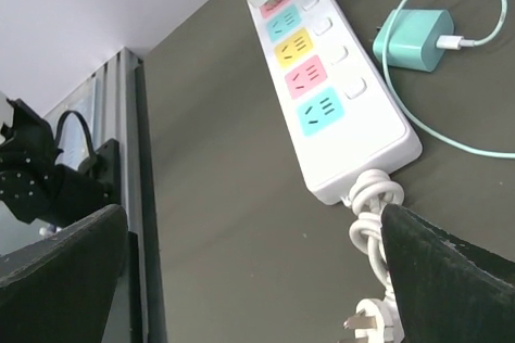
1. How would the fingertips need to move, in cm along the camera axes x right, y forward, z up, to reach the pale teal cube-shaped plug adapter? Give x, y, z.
(10.9, 15.2, 9.6)
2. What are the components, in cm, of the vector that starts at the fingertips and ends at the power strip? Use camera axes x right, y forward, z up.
(6.1, 14.6, 4.0)
